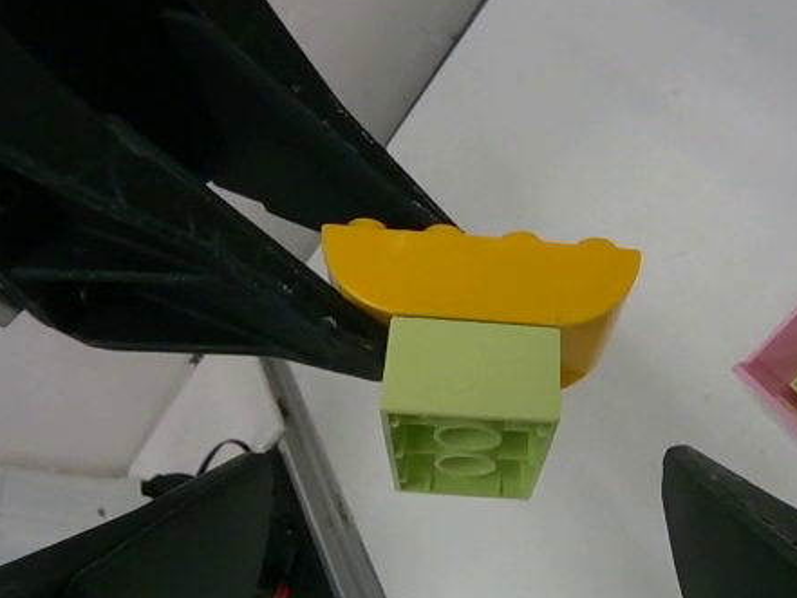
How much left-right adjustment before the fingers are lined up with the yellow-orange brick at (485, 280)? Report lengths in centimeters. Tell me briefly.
0.4 centimeters right, more or less.
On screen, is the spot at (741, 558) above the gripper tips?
No.
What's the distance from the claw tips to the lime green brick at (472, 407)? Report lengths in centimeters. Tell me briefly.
Around 2.6 centimeters, I'd say.
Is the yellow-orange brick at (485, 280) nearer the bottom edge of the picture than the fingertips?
No.
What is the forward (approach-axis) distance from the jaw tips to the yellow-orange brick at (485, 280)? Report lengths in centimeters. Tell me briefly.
About 2.0 centimeters.
